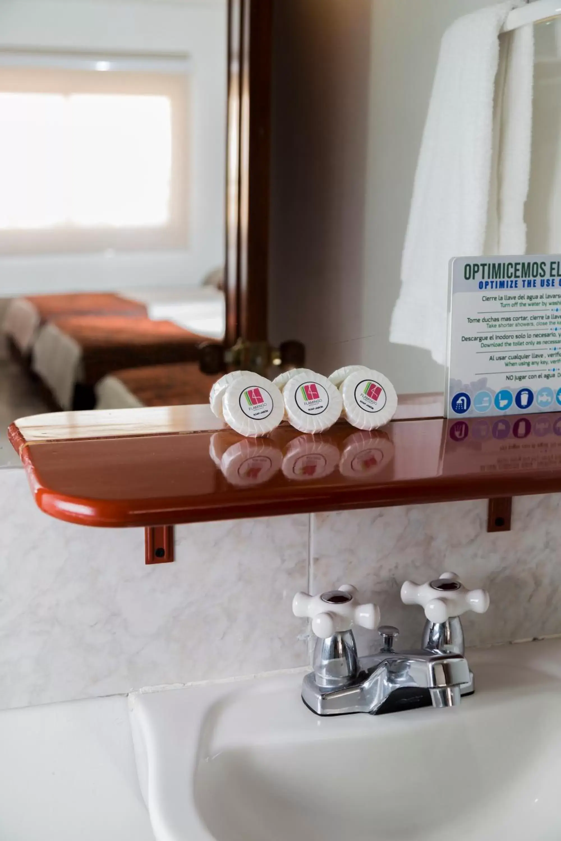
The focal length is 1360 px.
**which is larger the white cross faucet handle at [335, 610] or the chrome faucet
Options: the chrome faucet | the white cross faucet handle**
the chrome faucet

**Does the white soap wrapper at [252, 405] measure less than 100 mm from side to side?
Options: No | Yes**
Yes

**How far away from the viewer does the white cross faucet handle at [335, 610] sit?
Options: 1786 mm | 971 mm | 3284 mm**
971 mm

